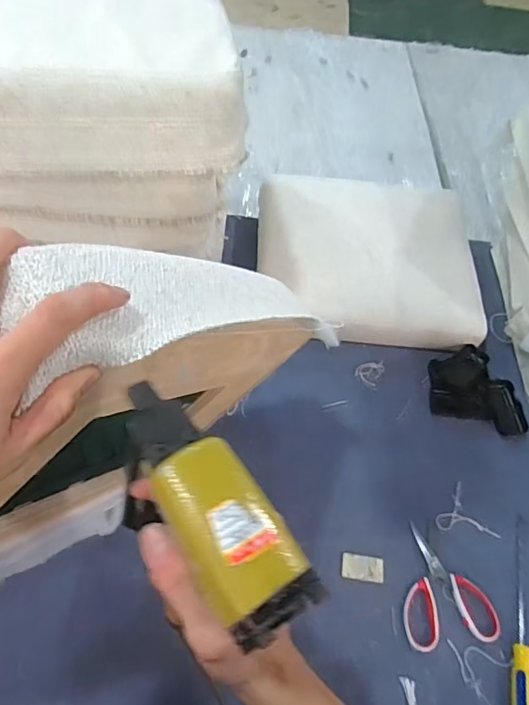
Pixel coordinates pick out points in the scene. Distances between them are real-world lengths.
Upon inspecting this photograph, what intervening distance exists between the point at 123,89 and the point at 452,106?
1.651 metres

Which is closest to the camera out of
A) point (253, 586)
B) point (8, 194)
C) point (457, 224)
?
point (253, 586)

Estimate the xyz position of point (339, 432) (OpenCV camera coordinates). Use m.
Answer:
(0.134, 0.141, 0.904)

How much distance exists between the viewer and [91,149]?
60.2 centimetres

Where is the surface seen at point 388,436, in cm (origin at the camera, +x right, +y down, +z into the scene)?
(22.0, 15.0, 90.5)

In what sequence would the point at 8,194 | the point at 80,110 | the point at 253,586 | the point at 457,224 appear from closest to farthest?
the point at 253,586 < the point at 80,110 < the point at 8,194 < the point at 457,224

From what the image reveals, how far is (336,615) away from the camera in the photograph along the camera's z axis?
733mm

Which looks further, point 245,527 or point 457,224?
point 457,224

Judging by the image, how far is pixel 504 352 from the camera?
1.014 meters

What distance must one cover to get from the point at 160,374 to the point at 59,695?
530 millimetres

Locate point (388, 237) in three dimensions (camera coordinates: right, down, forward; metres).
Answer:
(0.264, -0.245, 1.080)

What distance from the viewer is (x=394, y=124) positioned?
1.697m

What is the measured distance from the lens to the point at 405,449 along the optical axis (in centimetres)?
89.4

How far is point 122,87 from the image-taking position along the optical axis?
559 millimetres

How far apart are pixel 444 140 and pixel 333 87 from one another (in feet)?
1.437

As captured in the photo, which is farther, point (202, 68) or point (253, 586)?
point (202, 68)

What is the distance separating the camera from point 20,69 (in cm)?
53.8

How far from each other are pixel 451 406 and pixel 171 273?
716 mm

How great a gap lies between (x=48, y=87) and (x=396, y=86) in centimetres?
168.5

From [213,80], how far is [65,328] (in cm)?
43.7

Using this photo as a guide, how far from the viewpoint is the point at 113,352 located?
288 millimetres

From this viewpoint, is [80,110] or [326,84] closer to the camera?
[80,110]

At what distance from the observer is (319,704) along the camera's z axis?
11.92 inches
